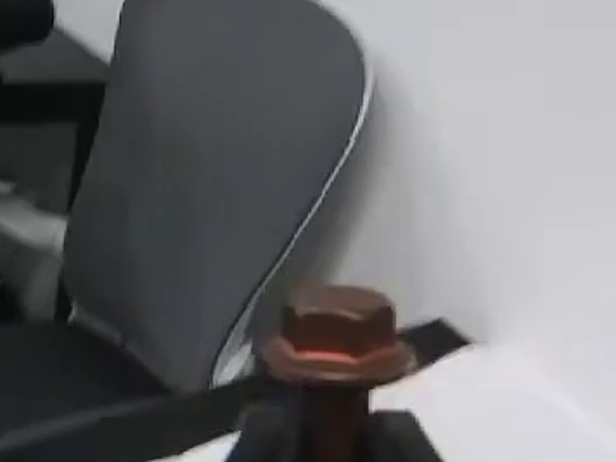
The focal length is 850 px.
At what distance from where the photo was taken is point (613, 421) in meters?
0.80

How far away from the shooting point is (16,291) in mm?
1975

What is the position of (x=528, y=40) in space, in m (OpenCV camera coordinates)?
(0.209, -0.181, 0.811)

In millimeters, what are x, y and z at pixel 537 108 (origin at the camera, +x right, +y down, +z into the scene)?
(219, -117, 815)

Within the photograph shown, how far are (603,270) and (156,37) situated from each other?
67.3cm

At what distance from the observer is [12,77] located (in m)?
1.33

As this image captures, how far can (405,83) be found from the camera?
0.94 m

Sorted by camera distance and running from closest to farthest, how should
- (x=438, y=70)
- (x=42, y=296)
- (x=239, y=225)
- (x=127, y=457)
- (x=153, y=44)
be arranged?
(x=127, y=457), (x=438, y=70), (x=239, y=225), (x=153, y=44), (x=42, y=296)

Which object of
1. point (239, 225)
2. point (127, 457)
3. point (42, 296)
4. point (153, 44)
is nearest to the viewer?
point (127, 457)

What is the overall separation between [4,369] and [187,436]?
1.992 ft

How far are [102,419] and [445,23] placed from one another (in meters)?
0.52

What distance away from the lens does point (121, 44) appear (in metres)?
1.22

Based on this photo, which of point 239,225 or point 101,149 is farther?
point 101,149

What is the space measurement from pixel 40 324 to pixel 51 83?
377mm

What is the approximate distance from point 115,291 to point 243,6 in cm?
43.4

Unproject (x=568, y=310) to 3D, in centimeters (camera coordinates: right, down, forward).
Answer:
(25.2, 7.7, 82.4)

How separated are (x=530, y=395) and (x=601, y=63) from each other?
32.1cm

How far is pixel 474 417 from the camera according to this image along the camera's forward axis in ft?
2.56

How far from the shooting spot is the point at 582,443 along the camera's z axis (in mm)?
780

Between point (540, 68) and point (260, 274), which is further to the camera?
point (260, 274)

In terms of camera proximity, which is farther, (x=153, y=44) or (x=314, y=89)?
(x=153, y=44)

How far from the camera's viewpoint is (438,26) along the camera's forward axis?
35.25 inches

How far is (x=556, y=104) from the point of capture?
800mm
